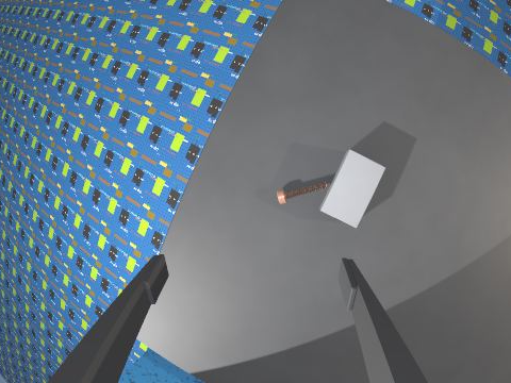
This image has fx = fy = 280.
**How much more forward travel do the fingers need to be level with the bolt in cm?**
17.4 centimetres

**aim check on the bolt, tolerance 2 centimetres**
No

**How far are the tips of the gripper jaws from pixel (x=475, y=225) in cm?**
29.8 centimetres

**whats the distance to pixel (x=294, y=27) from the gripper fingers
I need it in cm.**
29.5 centimetres

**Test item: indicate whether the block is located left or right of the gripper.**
Right

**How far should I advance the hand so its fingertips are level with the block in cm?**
14.6 centimetres

